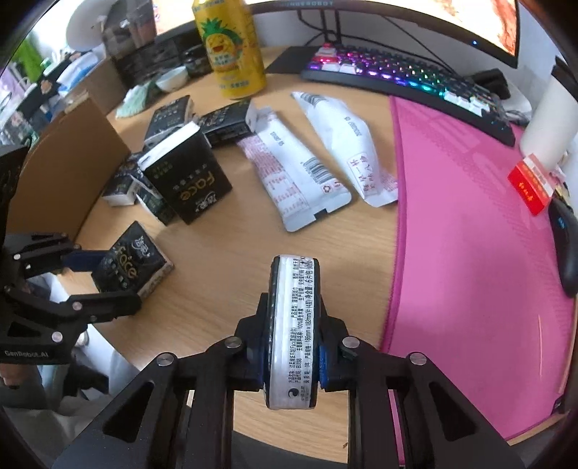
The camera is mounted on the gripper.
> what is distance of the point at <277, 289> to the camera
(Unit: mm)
95 mm
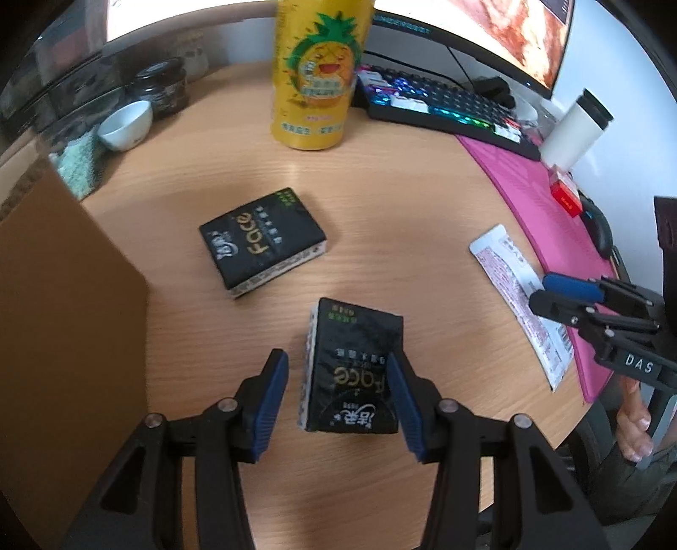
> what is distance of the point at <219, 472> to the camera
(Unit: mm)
48 mm
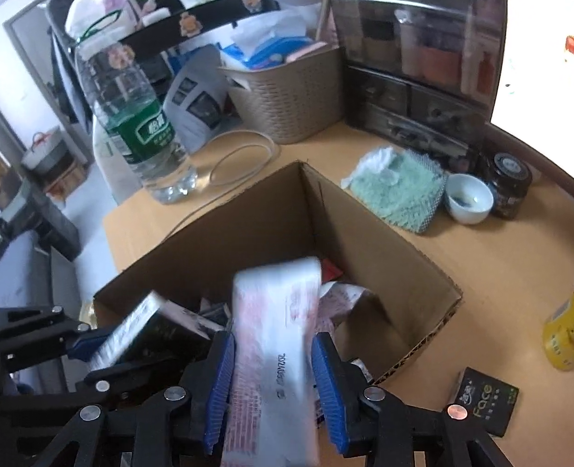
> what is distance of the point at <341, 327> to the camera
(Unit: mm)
250 mm
